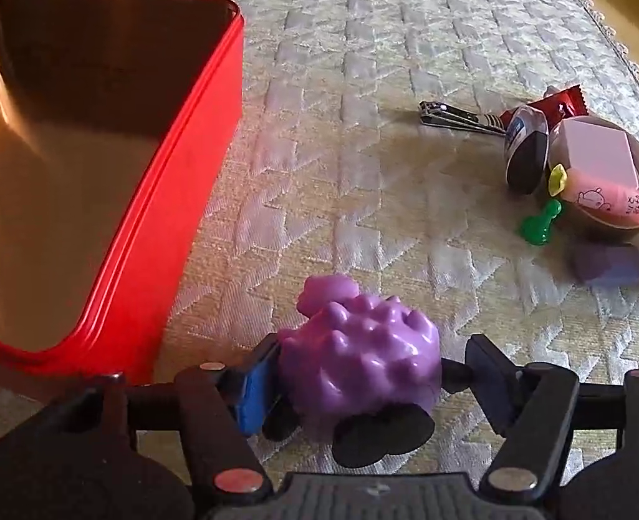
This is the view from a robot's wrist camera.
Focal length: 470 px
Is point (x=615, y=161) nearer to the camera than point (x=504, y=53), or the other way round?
Point (x=615, y=161).

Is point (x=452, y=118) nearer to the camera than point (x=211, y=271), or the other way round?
Point (x=211, y=271).

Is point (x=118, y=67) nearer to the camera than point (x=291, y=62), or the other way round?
Point (x=118, y=67).

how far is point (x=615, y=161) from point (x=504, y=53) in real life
152 millimetres.

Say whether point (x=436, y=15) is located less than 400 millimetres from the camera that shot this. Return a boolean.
True

